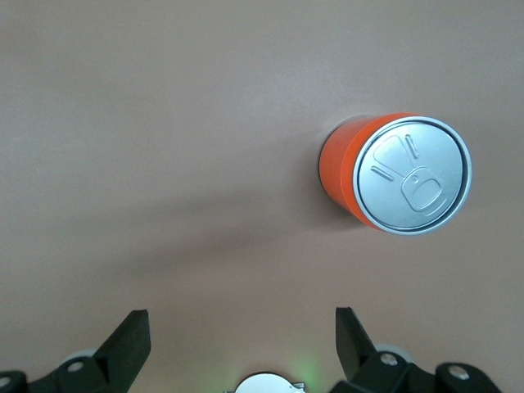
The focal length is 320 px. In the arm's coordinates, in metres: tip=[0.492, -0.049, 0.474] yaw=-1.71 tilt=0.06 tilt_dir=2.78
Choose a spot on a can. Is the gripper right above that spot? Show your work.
Can: at (397, 169)
Going straight down, the gripper lands at: (259, 186)
Error right in the picture ≈ 0.190 m
Error up in the picture ≈ 0.048 m
Picture right, in the arm's axes = (cos(yaw), sin(yaw)) = (cos(-1.71), sin(-1.71)) = (-0.139, -0.990)
Picture up, in the arm's axes = (-sin(yaw), cos(yaw)) = (0.990, -0.139)
Move = error right * picture right + error up * picture up = 0.190 * (-0.139, -0.990) + 0.048 * (0.990, -0.139) = (0.021, -0.195) m
Goal = tip + move = (0.492, -0.049) + (0.021, -0.195) = (0.513, -0.244) m
Distance to move = sqrt(0.021^2 + (-0.195)^2) = 0.196 m
Lined up (within 0.02 m)? 0.196 >= 0.02, so no
